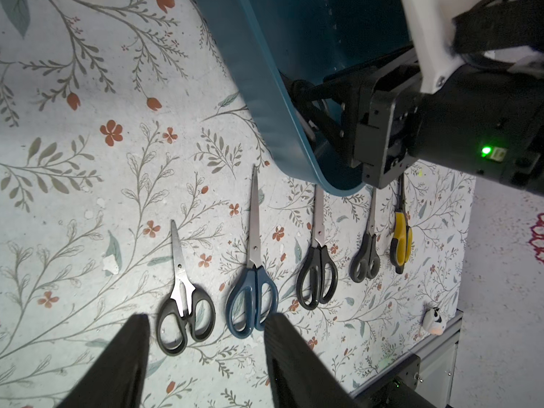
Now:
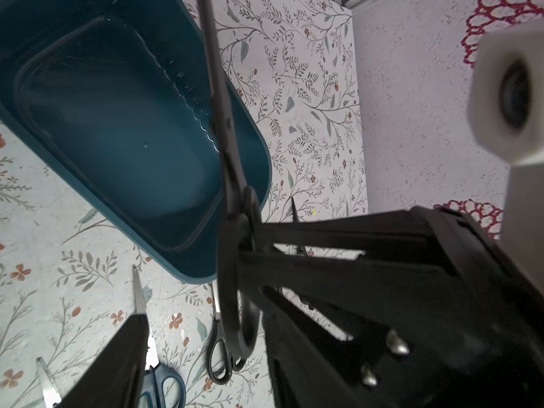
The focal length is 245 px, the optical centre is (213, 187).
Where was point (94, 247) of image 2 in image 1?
[227, 134]
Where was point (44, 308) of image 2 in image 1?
[182, 176]
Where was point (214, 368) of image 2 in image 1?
[303, 292]
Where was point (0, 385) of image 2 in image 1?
[144, 232]
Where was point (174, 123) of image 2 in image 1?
[312, 27]
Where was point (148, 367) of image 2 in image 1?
[252, 265]
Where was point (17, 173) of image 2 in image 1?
[179, 38]
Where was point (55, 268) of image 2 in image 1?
[195, 142]
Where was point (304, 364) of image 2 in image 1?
on the gripper
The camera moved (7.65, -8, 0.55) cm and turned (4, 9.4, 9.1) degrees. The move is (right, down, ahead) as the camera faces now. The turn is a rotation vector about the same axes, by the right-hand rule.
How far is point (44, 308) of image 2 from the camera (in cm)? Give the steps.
Same point in image 1: (182, 176)
Lens distortion: small, but non-square pixels can throw off triangulation
Depth: about 20.0 cm
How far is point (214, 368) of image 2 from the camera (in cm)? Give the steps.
Same point in image 1: (303, 292)
Lens distortion: small, but non-square pixels can throw off triangulation
Depth: about 30.0 cm
